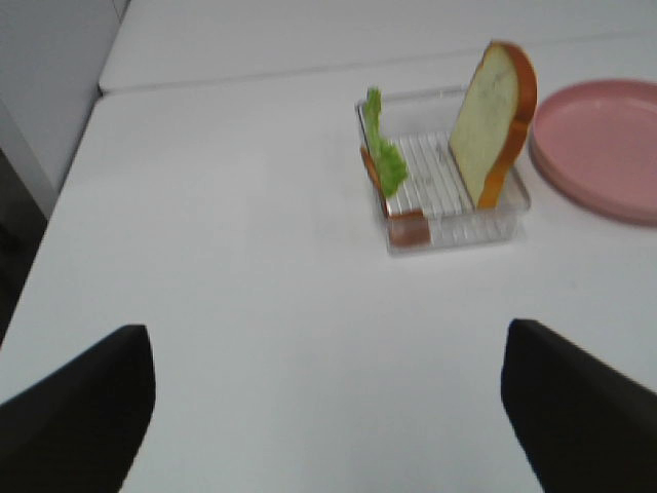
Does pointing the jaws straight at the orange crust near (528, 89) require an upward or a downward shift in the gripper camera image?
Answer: up
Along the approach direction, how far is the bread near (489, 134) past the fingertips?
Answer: ~0.377 m
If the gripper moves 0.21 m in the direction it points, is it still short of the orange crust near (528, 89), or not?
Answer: yep
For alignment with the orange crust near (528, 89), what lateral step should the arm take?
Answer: 0.174 m to the right
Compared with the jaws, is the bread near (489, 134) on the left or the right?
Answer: right
